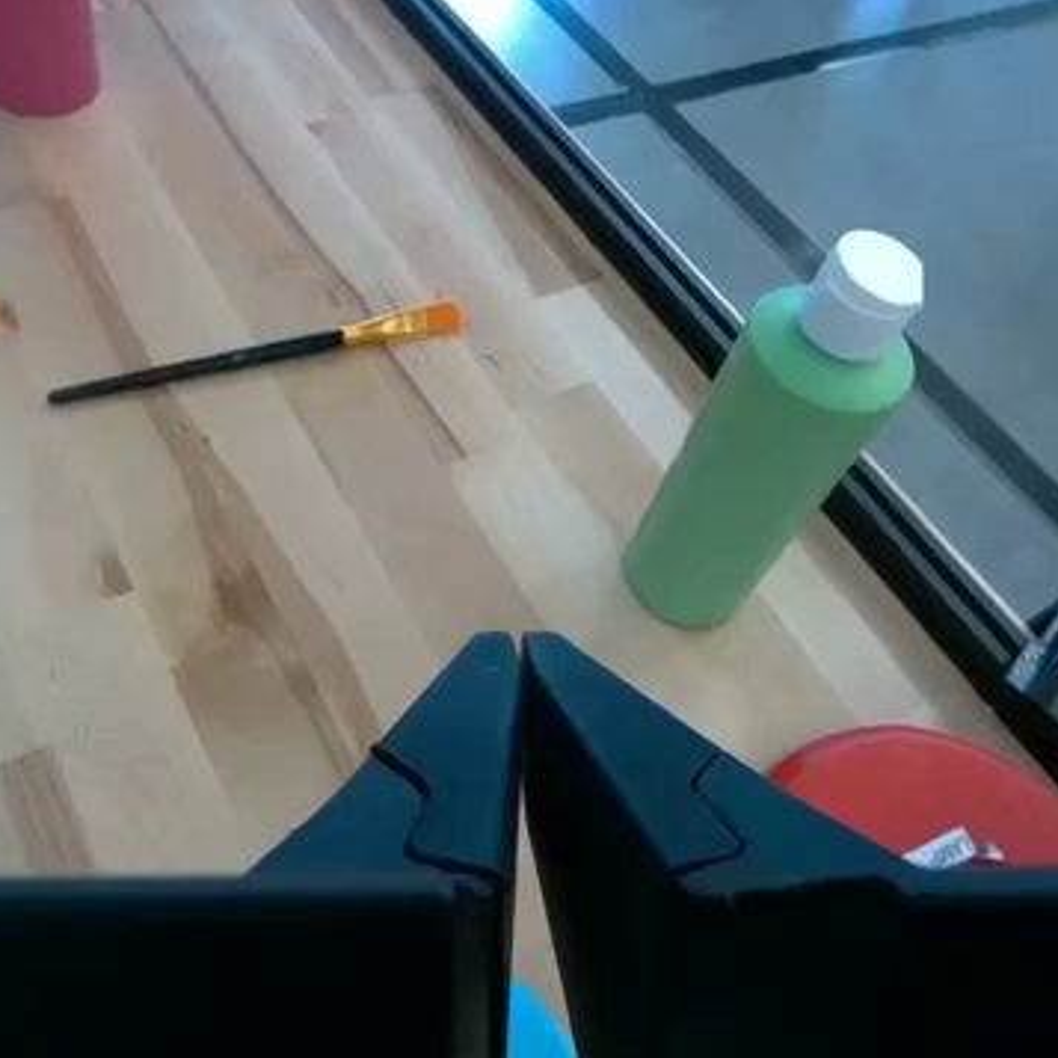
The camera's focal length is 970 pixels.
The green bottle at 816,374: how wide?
4.7 centimetres

